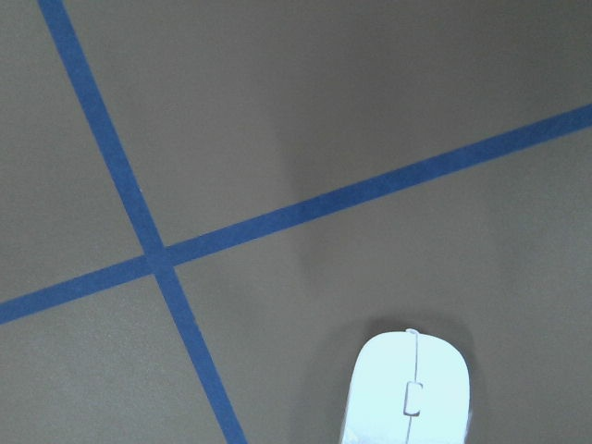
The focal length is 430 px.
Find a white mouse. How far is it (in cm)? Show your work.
Location: (410, 390)
Edges: (350, 386), (469, 386)
Apparent size = 469 - 350 = 119 px
True size: about 5.4 cm
Distance = focal length * true size / apparent size = 430 * 5.4 / 119 = 19.5 cm
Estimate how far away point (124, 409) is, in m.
0.222
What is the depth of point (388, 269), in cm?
20.8
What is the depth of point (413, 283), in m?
0.209
